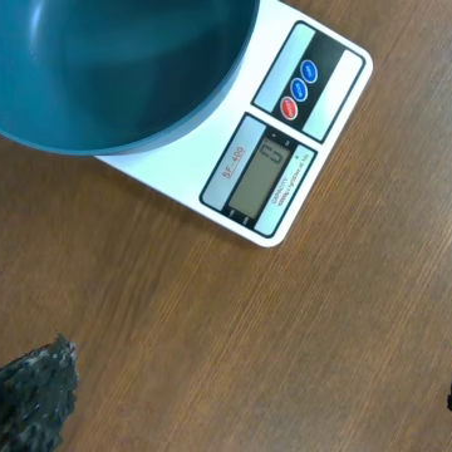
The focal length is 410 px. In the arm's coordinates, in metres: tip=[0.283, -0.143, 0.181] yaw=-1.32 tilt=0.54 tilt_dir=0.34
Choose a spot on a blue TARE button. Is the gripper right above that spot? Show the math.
Blue TARE button: at (308, 67)
Going straight down, the gripper lands at: (282, 297)
Offset right in the image: about 0.017 m
Offset up in the image: about 0.158 m
Image right, in the arm's axes = (cos(yaw), sin(yaw)) = (cos(-1.32), sin(-1.32)) = (0.248, -0.969)
Image up, in the arm's axes = (-sin(yaw), cos(yaw)) = (0.969, 0.248)
Move = offset right * image right + offset up * image up = 0.017 * (0.248, -0.969) + 0.158 * (0.969, 0.248) = (0.157, 0.023) m
Goal = tip + move = (0.283, -0.143) + (0.157, 0.023) = (0.440, -0.120) m
Distance to move = sqrt(0.157^2 + 0.023^2) = 0.159 m
Lined up (within 0.02 m)? 0.159 >= 0.02, so no
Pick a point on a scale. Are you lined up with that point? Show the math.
Scale: at (235, 163)
Going straight down, the gripper lands at: (282, 297)
Offset right in the image: about -0.032 m
Offset up in the image: about 0.090 m
Image right, in the arm's axes = (cos(yaw), sin(yaw)) = (cos(-1.32), sin(-1.32)) = (0.248, -0.969)
Image up, in the arm's axes = (-sin(yaw), cos(yaw)) = (0.969, 0.248)
Move = offset right * image right + offset up * image up = -0.032 * (0.248, -0.969) + 0.090 * (0.969, 0.248) = (0.079, 0.053) m
Goal = tip + move = (0.283, -0.143) + (0.079, 0.053) = (0.362, -0.090) m
Distance to move = sqrt(0.079^2 + 0.053^2) = 0.095 m
Lined up (within 0.02 m)? 0.095 >= 0.02, so no
